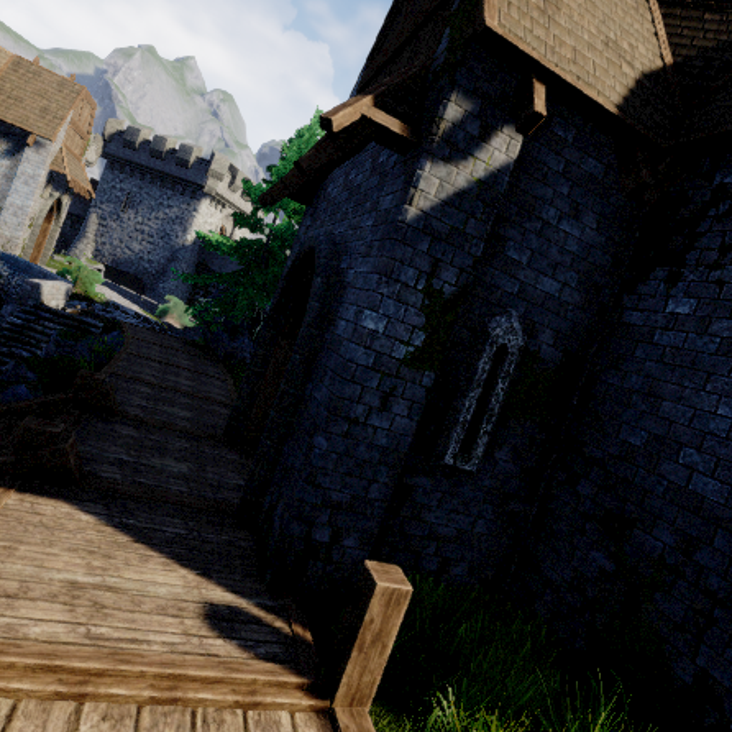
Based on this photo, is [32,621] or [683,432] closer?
[32,621]

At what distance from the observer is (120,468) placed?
7122mm

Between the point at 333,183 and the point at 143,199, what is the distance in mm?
42621

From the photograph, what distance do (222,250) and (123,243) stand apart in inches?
1263

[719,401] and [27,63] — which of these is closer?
[719,401]

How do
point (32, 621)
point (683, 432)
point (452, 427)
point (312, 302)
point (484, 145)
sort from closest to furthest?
1. point (32, 621)
2. point (683, 432)
3. point (484, 145)
4. point (452, 427)
5. point (312, 302)

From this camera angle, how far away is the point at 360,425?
5448mm

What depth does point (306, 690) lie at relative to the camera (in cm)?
429

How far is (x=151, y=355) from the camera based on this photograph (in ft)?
50.4

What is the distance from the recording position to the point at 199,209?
45275 millimetres

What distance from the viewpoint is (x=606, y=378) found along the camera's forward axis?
6082 mm

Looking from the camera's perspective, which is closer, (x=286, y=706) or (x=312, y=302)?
(x=286, y=706)

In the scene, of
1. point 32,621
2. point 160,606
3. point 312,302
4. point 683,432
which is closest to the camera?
point 32,621

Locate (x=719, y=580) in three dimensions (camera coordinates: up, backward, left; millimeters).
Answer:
(-1804, -4288, -3001)

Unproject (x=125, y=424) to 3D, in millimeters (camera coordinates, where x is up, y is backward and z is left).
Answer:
(-920, -8885, 3853)

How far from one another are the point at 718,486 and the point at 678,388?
107 cm

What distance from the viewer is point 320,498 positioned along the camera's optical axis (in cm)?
546

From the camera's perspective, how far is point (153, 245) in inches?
1812

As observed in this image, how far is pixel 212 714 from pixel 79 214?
55.6m

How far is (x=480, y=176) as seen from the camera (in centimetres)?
534

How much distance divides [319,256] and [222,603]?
430 cm

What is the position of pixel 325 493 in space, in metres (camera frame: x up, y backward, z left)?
(-1.29, -5.47, 0.39)

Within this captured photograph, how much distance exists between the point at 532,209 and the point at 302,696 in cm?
523
